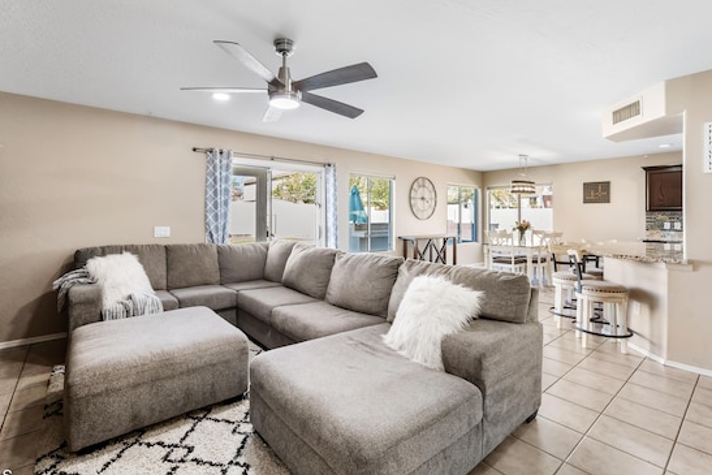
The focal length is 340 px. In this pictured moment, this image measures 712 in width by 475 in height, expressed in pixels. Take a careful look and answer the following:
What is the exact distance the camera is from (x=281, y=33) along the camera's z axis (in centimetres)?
209

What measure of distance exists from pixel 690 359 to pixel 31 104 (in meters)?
6.37

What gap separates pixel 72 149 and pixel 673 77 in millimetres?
5683

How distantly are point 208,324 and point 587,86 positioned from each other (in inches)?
150

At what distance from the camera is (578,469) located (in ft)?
5.87

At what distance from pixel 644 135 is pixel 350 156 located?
3.86m

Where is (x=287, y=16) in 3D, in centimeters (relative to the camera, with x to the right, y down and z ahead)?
(-42, -132, 193)

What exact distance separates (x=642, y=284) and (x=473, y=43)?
2.82 m

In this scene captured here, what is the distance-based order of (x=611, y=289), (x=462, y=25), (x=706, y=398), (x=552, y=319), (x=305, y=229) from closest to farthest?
(x=462, y=25), (x=706, y=398), (x=611, y=289), (x=552, y=319), (x=305, y=229)

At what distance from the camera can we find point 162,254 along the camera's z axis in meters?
3.59

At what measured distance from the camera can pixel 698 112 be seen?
293 centimetres

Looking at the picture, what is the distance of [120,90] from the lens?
2.97m

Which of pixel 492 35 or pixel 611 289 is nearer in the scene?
pixel 492 35

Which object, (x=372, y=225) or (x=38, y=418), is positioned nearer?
(x=38, y=418)

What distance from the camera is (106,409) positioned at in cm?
171

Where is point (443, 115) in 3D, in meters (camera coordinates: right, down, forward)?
(1.01, -1.45, 3.98)

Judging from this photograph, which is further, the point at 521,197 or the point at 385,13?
the point at 521,197

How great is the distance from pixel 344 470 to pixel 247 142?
168 inches

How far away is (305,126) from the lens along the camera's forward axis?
437cm

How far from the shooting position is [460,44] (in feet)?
7.67

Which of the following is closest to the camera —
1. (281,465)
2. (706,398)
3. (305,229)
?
(281,465)

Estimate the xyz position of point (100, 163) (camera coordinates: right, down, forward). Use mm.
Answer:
(-2792, -814, 3468)

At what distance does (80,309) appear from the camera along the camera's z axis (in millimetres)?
2548
